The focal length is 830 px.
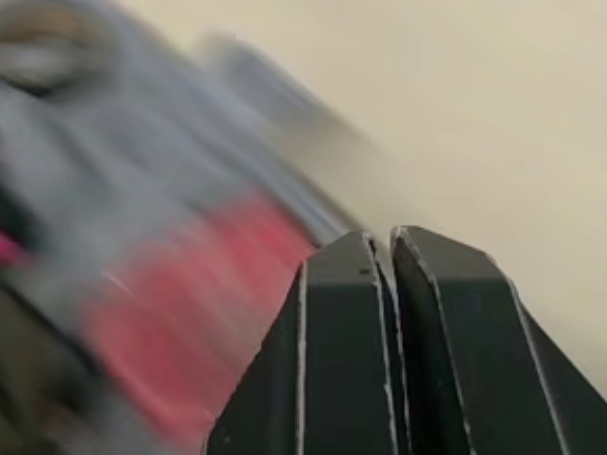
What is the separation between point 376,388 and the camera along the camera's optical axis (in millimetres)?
65

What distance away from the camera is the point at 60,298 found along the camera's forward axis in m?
0.20

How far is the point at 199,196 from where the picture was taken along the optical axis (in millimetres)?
217

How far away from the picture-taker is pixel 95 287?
0.645ft

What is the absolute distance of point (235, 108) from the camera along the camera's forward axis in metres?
0.24

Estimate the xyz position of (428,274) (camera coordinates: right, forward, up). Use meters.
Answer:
(0.011, 0.076, -0.004)

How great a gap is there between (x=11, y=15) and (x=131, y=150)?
8.4cm

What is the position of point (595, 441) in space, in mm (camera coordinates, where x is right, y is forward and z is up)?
(22, 63, -16)

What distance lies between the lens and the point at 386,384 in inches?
2.57

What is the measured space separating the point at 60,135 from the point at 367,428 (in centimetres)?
19.2

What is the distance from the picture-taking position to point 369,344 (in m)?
0.07

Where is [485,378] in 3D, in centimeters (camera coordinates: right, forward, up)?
(1.4, 6.6, -1.2)

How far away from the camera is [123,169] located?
0.736 ft

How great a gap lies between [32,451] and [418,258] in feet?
0.39

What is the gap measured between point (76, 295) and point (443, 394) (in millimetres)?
144

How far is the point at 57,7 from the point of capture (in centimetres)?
27.7

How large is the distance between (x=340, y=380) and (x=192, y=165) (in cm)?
16.6
